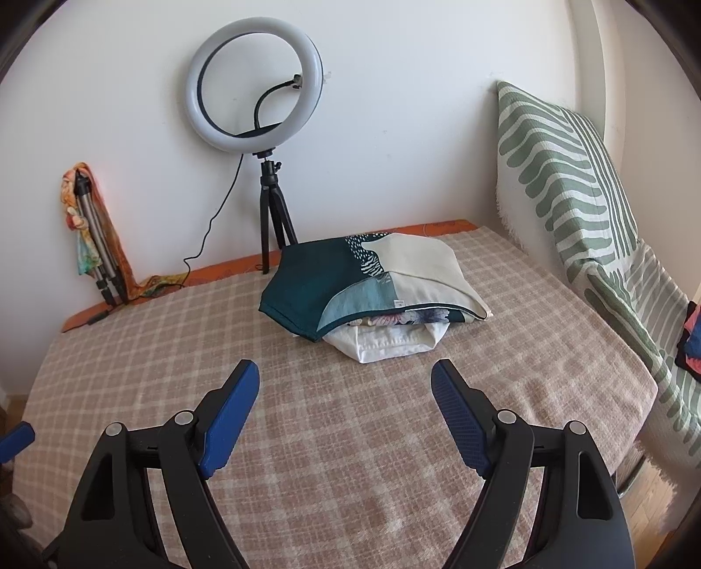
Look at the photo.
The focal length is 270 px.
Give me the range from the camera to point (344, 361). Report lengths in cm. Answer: I'd say 32.2 cm.
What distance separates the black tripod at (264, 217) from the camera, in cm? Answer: Looks like 45.6 cm.
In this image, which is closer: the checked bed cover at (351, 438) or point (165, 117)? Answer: The checked bed cover at (351, 438), I think.
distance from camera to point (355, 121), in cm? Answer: Looks like 46.7 cm.
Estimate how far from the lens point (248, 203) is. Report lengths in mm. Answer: Around 502 mm.
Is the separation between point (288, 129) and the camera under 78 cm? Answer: yes
